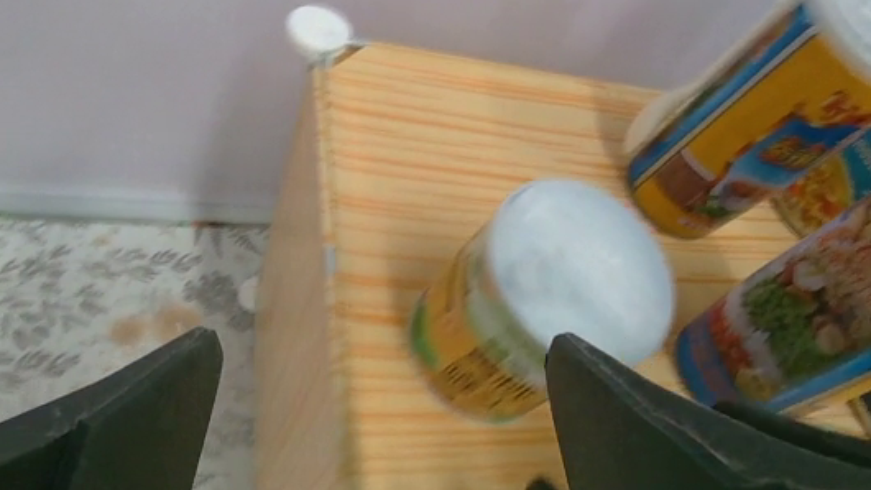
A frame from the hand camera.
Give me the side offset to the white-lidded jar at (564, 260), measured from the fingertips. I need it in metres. right 0.065m
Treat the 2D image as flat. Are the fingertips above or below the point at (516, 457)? above
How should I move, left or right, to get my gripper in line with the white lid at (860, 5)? right
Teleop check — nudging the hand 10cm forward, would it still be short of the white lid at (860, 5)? yes
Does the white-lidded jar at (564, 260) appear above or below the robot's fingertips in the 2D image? above
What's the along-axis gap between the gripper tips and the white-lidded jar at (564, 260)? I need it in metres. 0.066m
